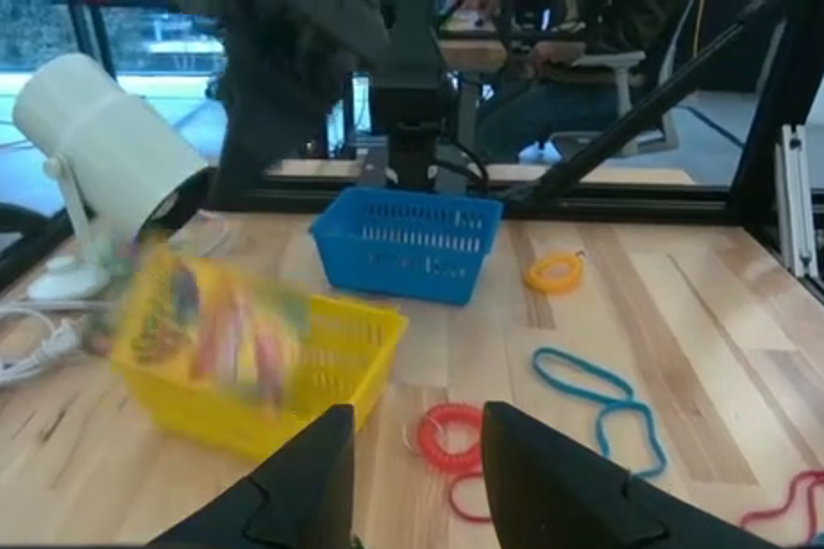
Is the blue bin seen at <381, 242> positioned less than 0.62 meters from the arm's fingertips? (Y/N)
Y
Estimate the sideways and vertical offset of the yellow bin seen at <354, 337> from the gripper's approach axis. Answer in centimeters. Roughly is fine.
Shift 2 centimeters to the left and 8 centimeters down.
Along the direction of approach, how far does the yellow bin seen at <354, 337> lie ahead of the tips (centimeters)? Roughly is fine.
Estimated 26 centimeters.
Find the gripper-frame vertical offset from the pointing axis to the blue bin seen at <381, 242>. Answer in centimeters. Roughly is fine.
For the arm to point straight at the blue bin seen at <381, 242>, its up/down shift in the tool frame is 4 centimeters down.
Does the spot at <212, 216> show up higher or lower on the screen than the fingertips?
The spot at <212, 216> is higher in the picture.
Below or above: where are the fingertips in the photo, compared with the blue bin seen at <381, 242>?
In the photo, the fingertips are below the blue bin seen at <381, 242>.
